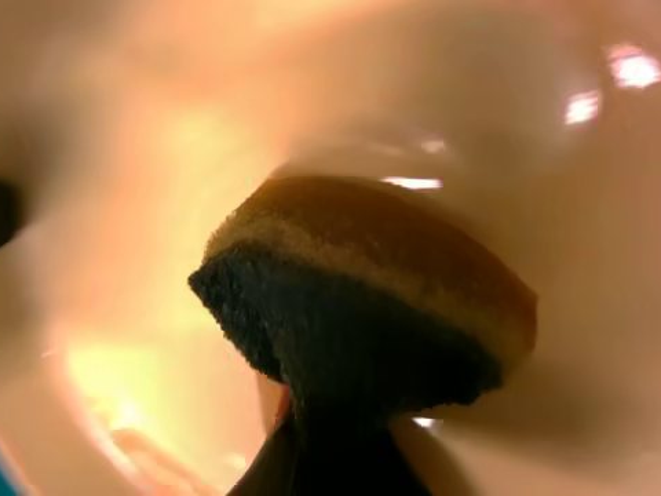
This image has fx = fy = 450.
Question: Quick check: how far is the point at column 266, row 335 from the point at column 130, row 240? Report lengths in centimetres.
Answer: 4.7 centimetres.

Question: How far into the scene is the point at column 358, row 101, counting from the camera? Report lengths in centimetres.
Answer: 8.2 centimetres.

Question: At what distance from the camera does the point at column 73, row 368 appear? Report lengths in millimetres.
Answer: 119 millimetres.

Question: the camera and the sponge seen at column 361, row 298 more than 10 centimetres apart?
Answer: Nope.

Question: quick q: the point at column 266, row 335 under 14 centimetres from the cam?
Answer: Yep.

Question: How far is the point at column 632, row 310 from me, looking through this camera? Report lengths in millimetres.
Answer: 78 millimetres.

